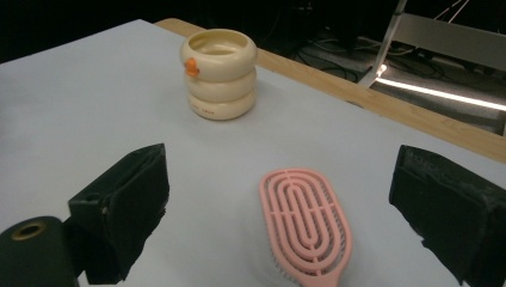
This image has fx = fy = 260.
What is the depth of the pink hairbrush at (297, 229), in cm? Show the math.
Actual size ~ 7.1 cm
Edge pixels: (268, 236), (345, 219)
Apparent size = sqrt((345 - 268)**2 + (236 - 219)**2) = 79 px
Distance = focal length * actual size / apparent size = 260 * 7.1 / 79 = 23.4 cm
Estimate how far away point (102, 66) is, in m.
0.48
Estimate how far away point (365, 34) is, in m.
1.76
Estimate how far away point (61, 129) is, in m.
0.36
